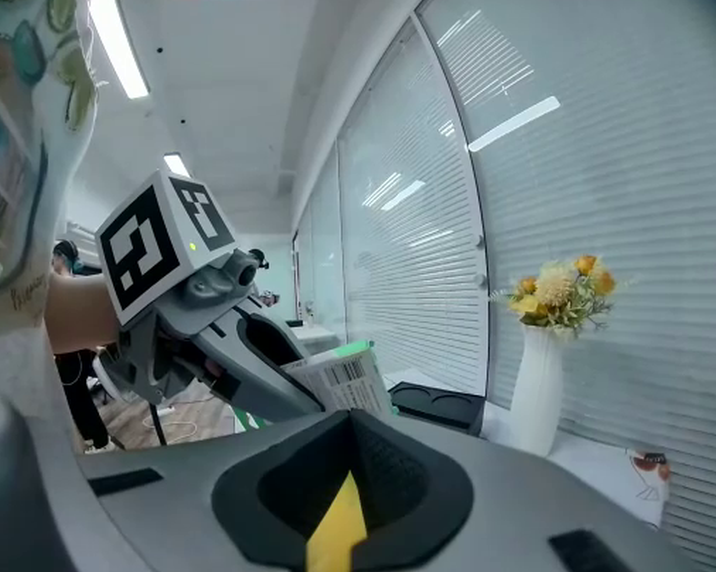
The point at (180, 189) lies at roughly 0.097 meters from the camera.
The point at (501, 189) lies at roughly 0.483 meters from the camera.
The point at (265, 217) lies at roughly 4.114 meters from the camera.
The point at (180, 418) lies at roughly 1.641 meters from the camera.
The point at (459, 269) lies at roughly 0.621 meters from the camera.
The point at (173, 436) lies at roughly 1.348 meters from the camera.
